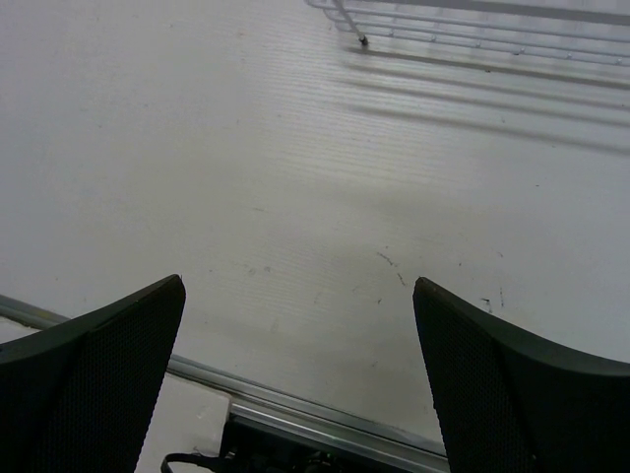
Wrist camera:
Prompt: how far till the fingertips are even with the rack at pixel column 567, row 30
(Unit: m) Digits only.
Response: 0.209

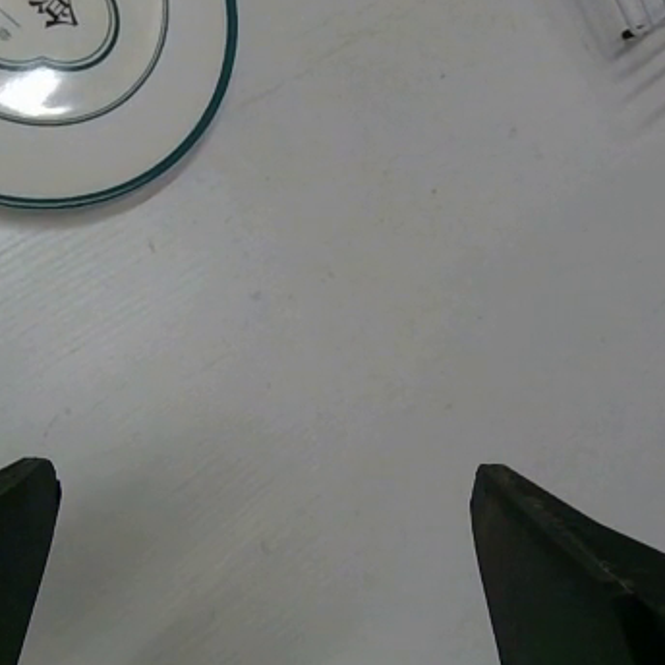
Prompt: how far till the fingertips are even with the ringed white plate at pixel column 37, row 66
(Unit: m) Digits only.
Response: 0.232

